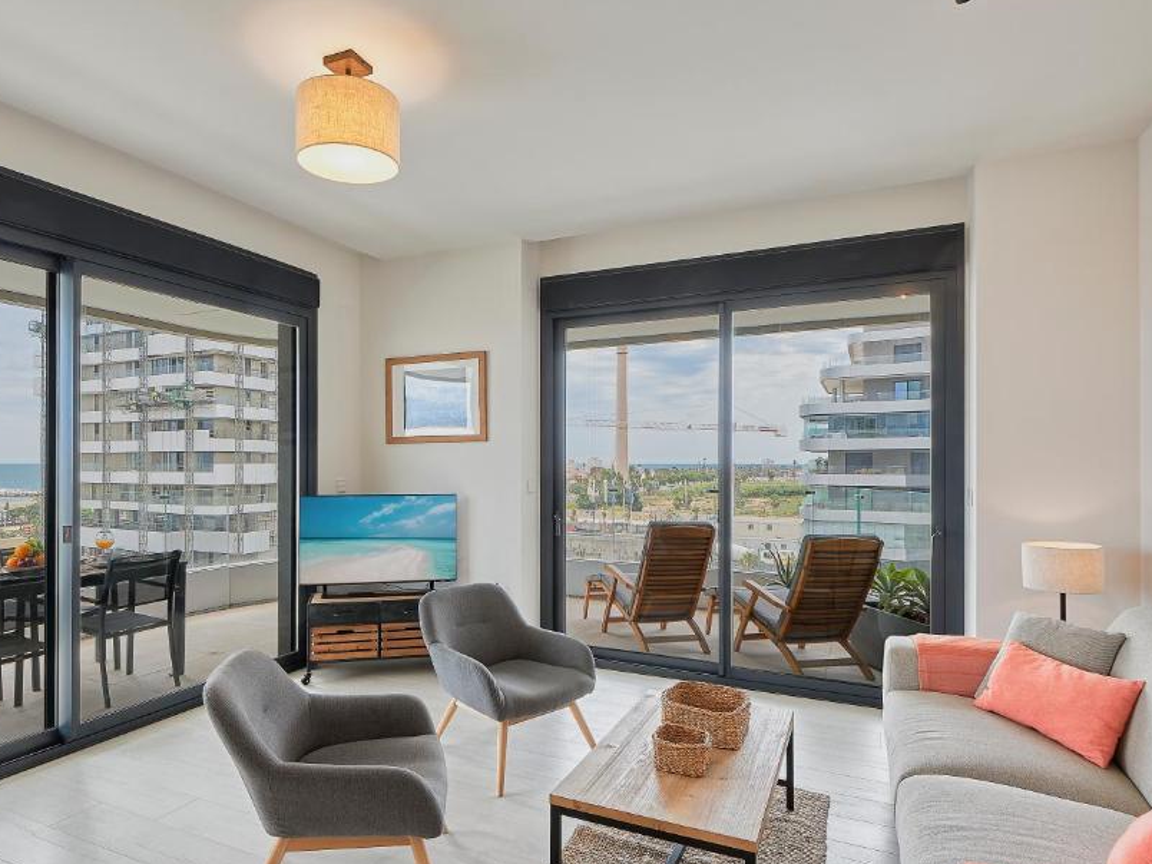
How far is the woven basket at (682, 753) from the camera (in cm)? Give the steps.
Opposite edges: (652, 749), (711, 749)
Actual size ≈ 16.8 cm
Size in pixels = 711 - 652 = 59 px
Focal length ≈ 730 px
Distance = focal length · actual size / size in pixels = 730 · 16.8 / 59 = 207.9 cm
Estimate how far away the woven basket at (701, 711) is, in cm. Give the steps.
Opposite edges: (661, 715), (750, 715)
Actual size ≈ 28.6 cm
Size in pixels = 750 - 661 = 89 px
Distance = focal length · actual size / size in pixels = 730 · 28.6 / 89 = 234.6 cm
